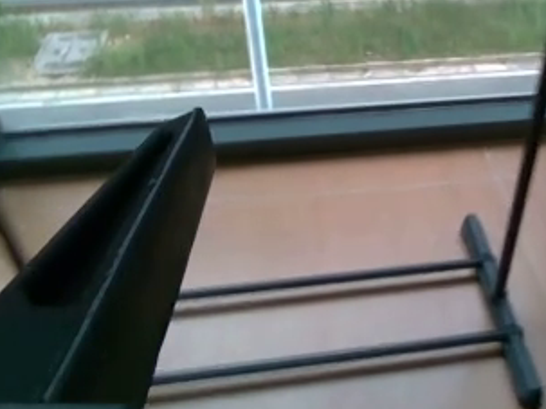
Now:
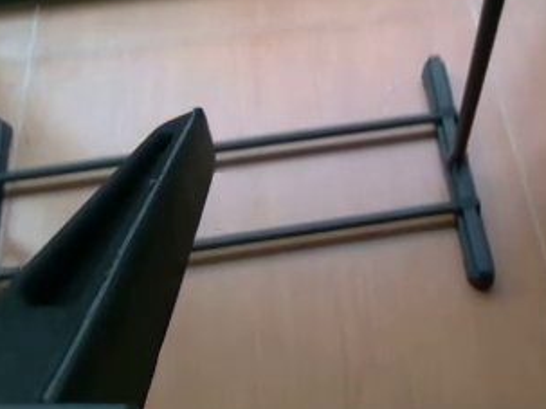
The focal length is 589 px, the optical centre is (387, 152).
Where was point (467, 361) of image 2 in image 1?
out of view
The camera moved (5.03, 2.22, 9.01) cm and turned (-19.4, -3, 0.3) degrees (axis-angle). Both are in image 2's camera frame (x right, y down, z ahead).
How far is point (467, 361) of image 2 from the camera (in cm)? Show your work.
In image 1: out of view, so can't triangulate
Depth by eye ≈ 71.8 cm
